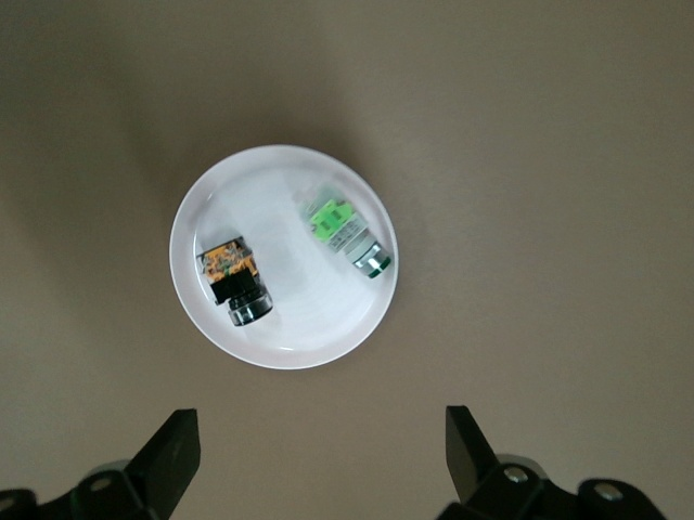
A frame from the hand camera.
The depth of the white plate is 36.1 cm.
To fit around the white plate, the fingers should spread 18.5 cm.
